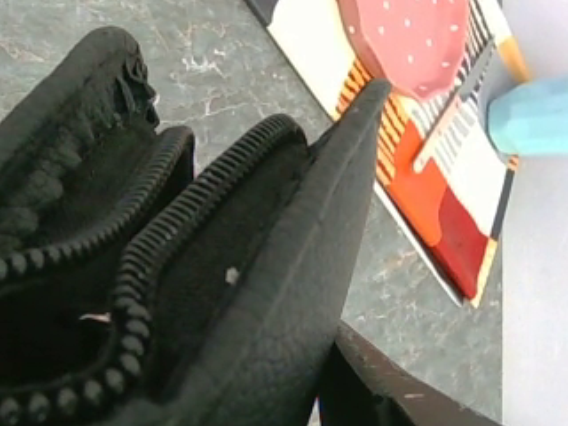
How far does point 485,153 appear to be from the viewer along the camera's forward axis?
30.75 inches

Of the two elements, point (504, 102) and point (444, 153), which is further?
point (504, 102)

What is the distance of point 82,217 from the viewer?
0.086m

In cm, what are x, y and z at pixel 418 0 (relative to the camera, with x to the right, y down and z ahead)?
(12.0, -19.3, 66.5)

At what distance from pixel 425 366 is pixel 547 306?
21.1cm

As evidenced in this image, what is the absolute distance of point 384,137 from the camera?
62.8cm

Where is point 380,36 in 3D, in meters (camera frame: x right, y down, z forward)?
(0.080, -0.149, 0.613)

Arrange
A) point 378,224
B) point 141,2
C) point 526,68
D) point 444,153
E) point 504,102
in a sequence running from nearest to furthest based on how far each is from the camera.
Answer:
point 141,2
point 378,224
point 444,153
point 504,102
point 526,68

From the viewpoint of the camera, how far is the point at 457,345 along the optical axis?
0.727m

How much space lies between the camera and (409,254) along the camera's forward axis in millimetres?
661

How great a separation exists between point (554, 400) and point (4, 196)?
0.822 metres

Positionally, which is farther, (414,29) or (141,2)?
(414,29)

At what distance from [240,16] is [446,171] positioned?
30.5 centimetres

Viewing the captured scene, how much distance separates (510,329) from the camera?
32.49 inches

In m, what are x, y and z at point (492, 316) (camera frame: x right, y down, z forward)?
(0.227, 0.116, 0.792)

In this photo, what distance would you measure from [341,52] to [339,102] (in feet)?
0.137

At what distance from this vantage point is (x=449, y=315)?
715mm

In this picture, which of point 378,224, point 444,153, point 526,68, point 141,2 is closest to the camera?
point 141,2

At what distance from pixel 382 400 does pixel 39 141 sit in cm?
6.0

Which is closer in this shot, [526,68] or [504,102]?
[504,102]

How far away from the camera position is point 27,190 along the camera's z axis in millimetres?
78

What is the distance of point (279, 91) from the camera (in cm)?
52.6

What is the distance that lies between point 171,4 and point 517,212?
528 mm
